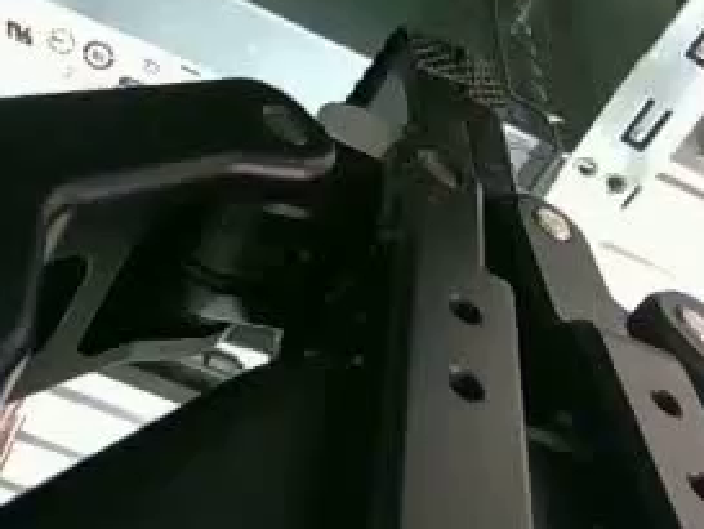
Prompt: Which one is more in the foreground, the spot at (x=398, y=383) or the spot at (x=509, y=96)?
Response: The spot at (x=398, y=383).

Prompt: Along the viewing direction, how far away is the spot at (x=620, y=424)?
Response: 0.090 m.

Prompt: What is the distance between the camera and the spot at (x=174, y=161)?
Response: 0.099 m.

